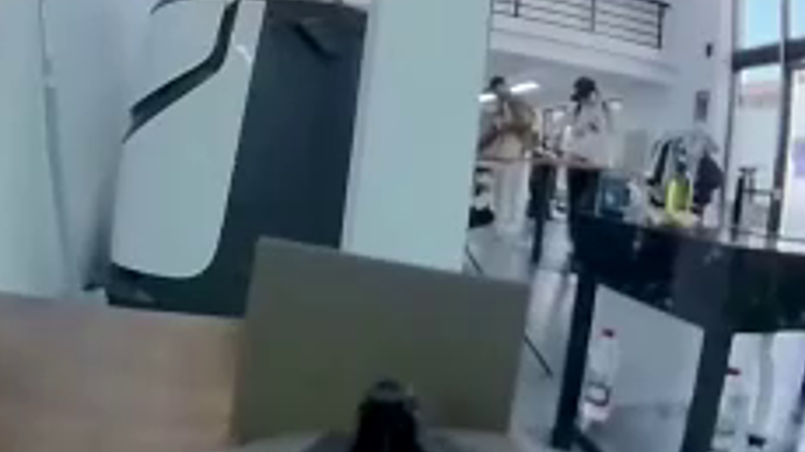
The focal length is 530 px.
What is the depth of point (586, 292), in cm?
116.7
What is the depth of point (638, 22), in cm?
667.5
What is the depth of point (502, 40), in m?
6.635
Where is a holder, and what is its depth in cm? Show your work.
Location: (358, 327)
Opposite edges: (239, 337), (515, 381)
Apparent size = √((515 − 239)² + (381 − 337)²) = 279 px
Physical size ≈ 7.8 cm
Depth = focal length × physical size ÷ apparent size = 530 × 7.8 ÷ 279 = 14.8 cm
